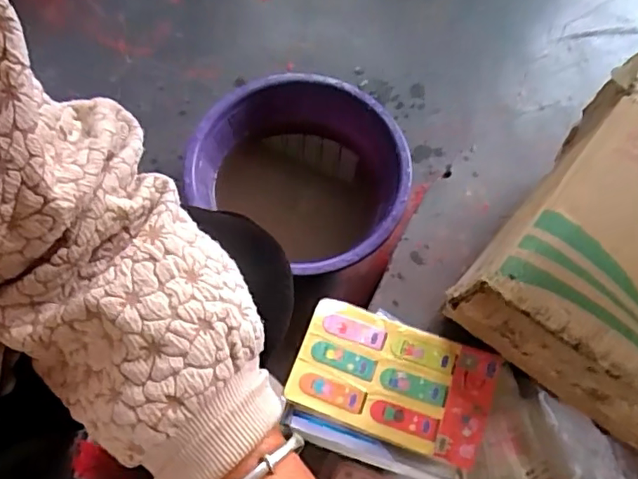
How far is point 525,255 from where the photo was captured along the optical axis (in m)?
0.417

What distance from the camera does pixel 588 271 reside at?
0.407 metres

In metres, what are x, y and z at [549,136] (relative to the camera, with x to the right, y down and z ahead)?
(0.289, -0.129, 0.697)

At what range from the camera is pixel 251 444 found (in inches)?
9.94

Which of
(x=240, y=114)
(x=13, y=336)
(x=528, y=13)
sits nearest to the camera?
(x=13, y=336)

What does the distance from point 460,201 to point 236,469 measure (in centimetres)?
47.0

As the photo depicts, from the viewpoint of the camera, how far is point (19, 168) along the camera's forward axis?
20.9 cm

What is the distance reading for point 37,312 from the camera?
0.256 meters

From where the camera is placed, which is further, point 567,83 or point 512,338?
point 567,83

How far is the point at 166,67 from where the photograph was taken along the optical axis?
88.5cm

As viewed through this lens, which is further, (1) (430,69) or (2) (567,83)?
(1) (430,69)

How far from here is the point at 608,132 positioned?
1.452 ft

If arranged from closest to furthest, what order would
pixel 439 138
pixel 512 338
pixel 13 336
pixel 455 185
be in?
pixel 13 336 → pixel 512 338 → pixel 455 185 → pixel 439 138

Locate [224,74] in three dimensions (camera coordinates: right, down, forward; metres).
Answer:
(-0.160, -0.278, 0.929)

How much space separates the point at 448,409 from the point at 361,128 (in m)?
0.433

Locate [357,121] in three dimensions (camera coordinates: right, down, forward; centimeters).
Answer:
(5.5, -16.8, 78.6)

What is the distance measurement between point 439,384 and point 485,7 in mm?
909

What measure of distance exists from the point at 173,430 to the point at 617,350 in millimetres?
317

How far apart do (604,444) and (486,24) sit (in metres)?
0.882

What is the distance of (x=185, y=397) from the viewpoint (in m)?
0.239

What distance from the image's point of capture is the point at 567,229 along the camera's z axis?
417 mm

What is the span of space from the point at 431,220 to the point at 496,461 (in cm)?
25.9
